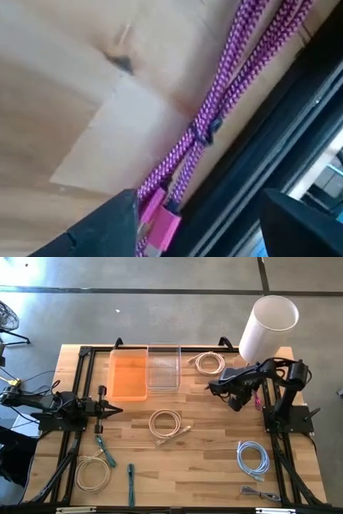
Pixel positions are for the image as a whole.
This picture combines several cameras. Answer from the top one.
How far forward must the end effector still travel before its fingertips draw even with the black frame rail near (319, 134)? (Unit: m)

0.102 m

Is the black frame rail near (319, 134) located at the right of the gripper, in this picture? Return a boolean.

true

